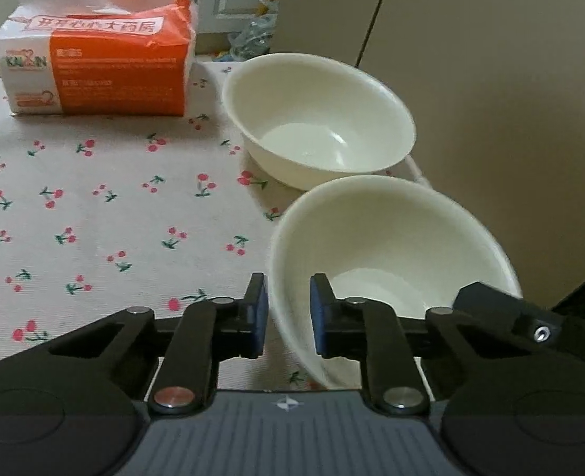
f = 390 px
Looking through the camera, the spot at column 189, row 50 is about 20 cm away.
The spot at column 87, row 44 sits 17 cm from the camera.
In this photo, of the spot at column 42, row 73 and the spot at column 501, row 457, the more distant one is the spot at column 42, row 73.
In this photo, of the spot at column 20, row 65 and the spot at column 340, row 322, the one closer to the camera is the spot at column 340, row 322.
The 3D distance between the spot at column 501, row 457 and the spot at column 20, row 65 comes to 27 cm.
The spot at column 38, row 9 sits 17 cm from the camera.
